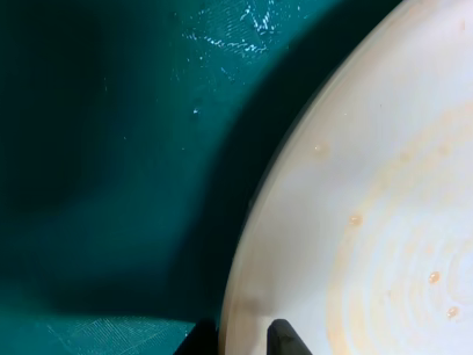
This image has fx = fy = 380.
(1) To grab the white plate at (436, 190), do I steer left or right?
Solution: Right!
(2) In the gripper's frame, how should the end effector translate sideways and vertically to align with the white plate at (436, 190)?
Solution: It's 5.6 cm to the right and 2.8 cm up in the gripper's frame.
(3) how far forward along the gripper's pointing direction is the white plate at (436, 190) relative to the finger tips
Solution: 2.8 cm or so.
